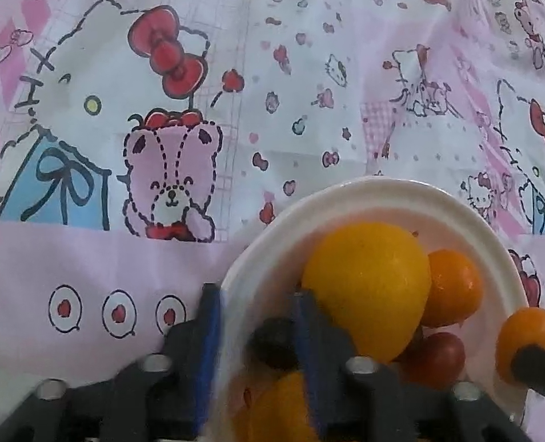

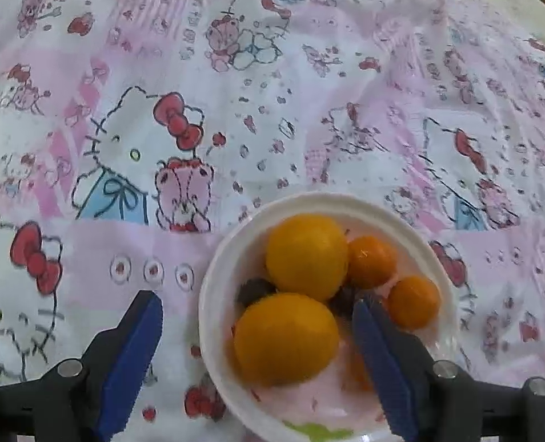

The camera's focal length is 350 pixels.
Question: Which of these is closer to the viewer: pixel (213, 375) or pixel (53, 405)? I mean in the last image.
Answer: Pixel (53, 405)

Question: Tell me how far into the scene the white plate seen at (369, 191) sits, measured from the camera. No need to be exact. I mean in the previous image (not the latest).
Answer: About 165 millimeters

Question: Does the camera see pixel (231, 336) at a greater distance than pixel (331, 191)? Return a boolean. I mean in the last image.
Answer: False

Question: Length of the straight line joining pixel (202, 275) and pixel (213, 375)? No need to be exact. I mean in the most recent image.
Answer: About 69 millimeters

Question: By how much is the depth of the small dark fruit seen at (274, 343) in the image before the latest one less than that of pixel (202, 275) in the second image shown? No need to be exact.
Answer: 96 millimeters

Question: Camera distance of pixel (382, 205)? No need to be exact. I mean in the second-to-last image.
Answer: About 169 millimeters

